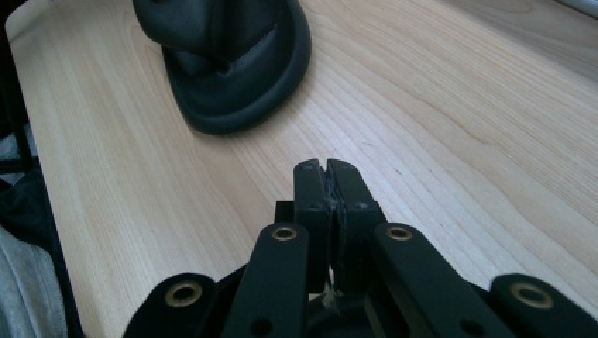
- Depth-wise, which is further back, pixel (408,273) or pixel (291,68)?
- Pixel (291,68)
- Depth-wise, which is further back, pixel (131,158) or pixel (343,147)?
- Pixel (131,158)
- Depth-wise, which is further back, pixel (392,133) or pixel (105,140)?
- Pixel (105,140)
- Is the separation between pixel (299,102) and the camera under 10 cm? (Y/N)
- N
